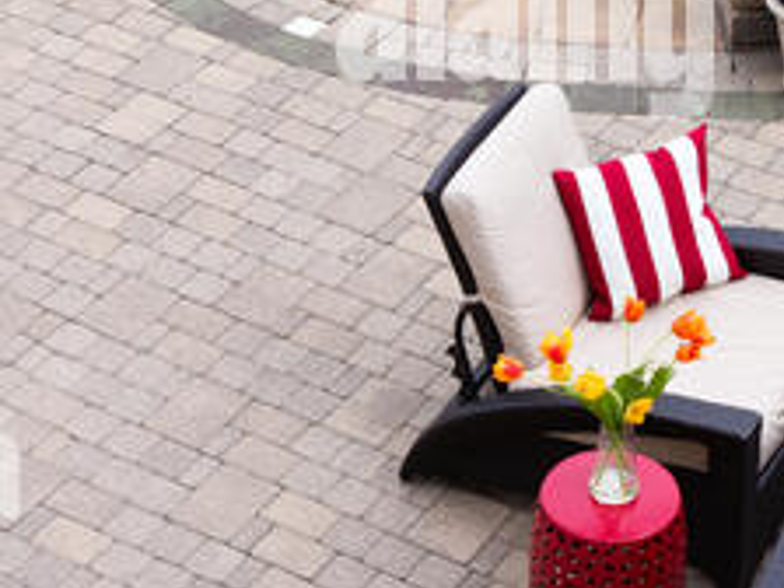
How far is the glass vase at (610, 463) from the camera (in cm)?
705.9
